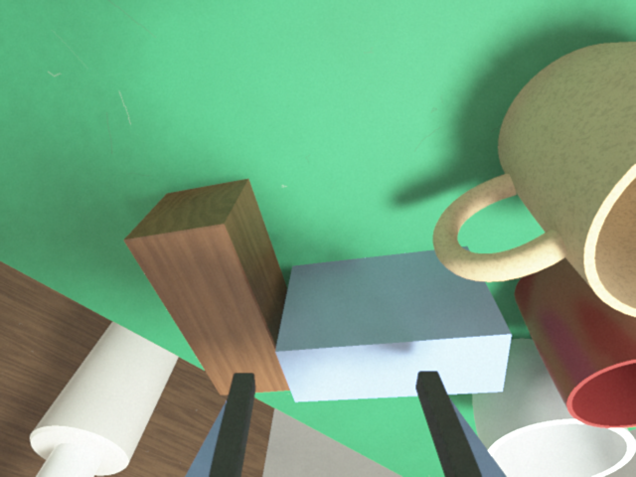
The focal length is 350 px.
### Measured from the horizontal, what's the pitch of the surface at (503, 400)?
about 86°

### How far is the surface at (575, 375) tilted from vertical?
about 1°

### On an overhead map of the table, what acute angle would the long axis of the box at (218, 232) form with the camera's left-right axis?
about 78°

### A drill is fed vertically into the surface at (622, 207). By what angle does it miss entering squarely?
about 86°

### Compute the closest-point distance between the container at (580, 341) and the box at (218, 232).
about 13.2 centimetres

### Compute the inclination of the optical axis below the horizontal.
about 56°

